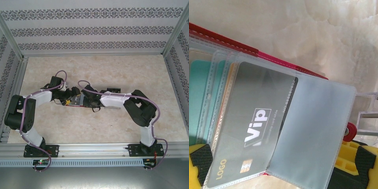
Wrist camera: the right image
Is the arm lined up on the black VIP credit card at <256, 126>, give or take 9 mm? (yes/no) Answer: No
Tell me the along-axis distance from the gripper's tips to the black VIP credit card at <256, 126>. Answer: Roughly 0.021 m
